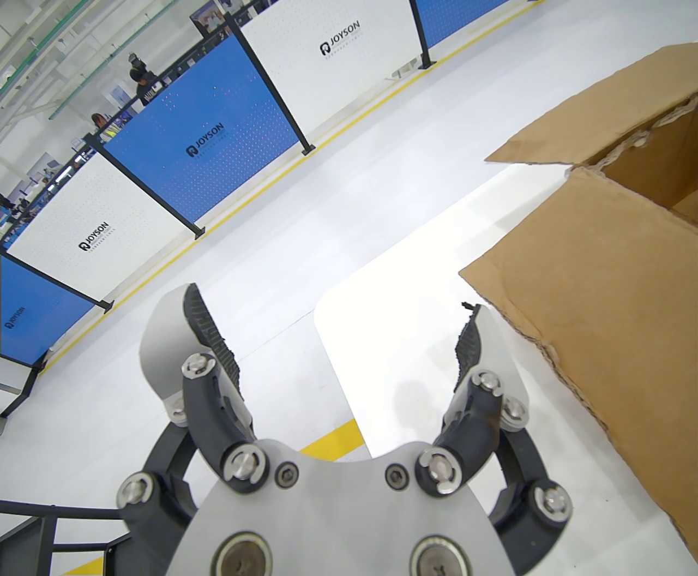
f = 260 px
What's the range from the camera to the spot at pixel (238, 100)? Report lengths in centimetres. 212.7 cm
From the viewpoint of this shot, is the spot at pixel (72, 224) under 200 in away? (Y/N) Y
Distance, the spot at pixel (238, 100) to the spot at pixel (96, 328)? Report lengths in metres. 2.714 m
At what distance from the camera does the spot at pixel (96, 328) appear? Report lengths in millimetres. 2669 mm
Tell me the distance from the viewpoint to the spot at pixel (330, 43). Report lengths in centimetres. 209.0 cm
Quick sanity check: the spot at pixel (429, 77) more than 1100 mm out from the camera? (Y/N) Y
